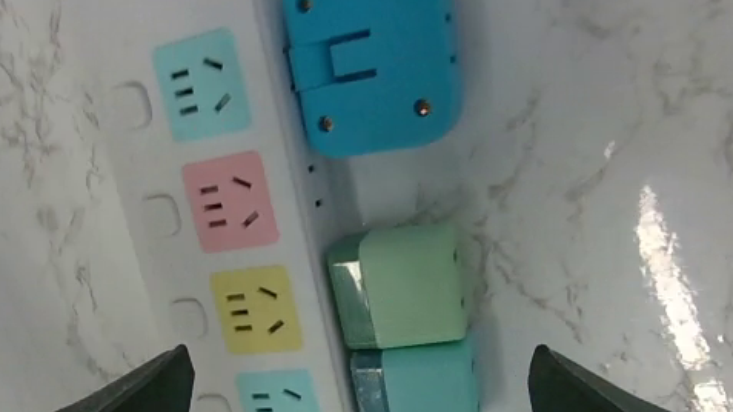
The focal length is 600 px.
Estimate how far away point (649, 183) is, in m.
0.20
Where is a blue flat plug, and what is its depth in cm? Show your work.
Location: (369, 48)
Opposite edges: (288, 57), (456, 35)
Size in pixels = sqrt((456 - 288)^2 + (57 - 35)^2) = 169 px
Real size: about 5.7 cm
Distance = focal length * real size / size in pixels = 600 * 5.7 / 169 = 20.2 cm
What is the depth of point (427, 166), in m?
0.23
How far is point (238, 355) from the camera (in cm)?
23.9
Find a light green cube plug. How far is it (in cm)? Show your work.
Location: (400, 286)
Opposite edges: (332, 294), (468, 280)
Size in pixels = sqrt((468 - 332)^2 + (294 - 280)^2) = 137 px
Real size: about 5.0 cm
Distance = focal length * real size / size in pixels = 600 * 5.0 / 137 = 21.9 cm
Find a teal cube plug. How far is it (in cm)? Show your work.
Location: (418, 394)
Opposite edges: (357, 404), (480, 389)
Size in pixels = sqrt((480 - 357)^2 + (404 - 389)^2) = 124 px
Real size: about 4.7 cm
Distance = focal length * real size / size in pixels = 600 * 4.7 / 124 = 22.7 cm
